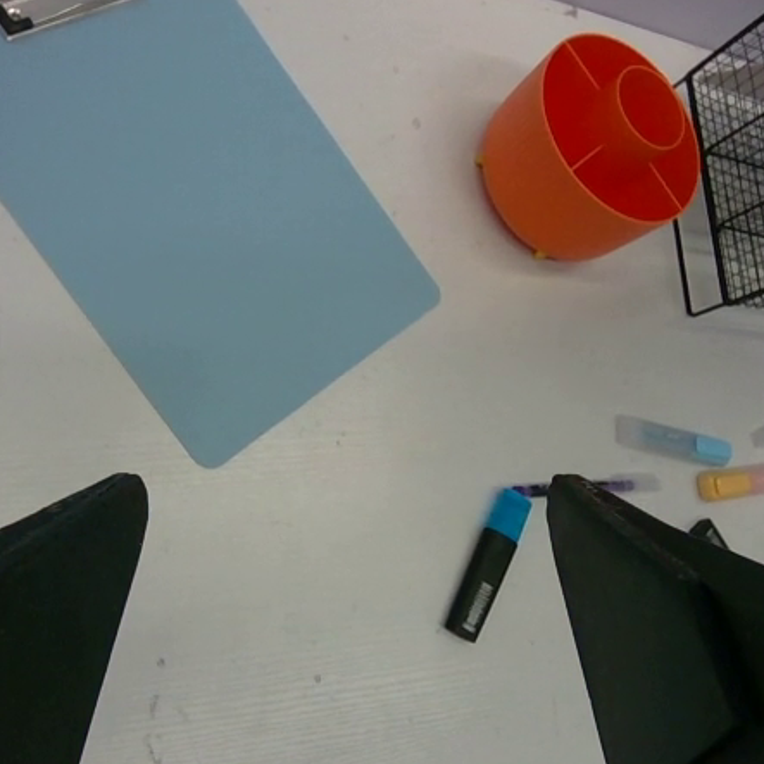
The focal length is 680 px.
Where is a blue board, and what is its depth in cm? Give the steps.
Location: (142, 131)
Opposite edges: (61, 26), (328, 382)
Size in the image = sqrt((328 - 61)^2 + (382 - 26)^2) = 445 px
Real size ≈ 27.8 cm
Distance = focal length * real size / size in the image = 680 * 27.8 / 445 = 42.5 cm
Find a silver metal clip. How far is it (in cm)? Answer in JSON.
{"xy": [23, 19], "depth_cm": 39.9}
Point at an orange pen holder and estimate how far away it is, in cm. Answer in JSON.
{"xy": [590, 152], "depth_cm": 45.5}
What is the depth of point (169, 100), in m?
0.436
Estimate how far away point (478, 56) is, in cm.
56.0
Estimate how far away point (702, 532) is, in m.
0.546
